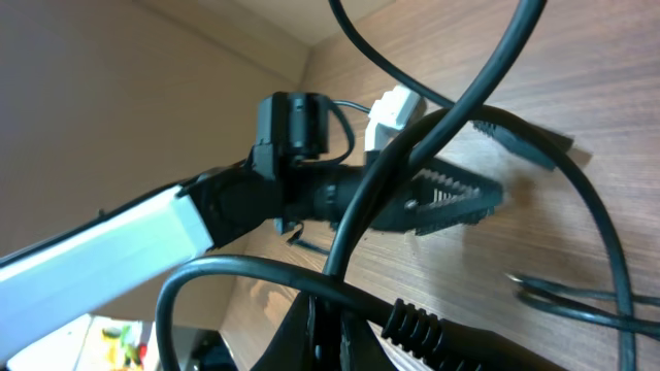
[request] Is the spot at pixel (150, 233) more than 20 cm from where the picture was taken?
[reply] Yep
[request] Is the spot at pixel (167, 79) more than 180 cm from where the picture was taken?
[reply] Nope
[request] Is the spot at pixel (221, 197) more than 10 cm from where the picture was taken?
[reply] Yep
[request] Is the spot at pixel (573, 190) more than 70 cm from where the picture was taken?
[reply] Nope
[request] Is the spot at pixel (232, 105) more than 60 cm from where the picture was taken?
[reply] Yep
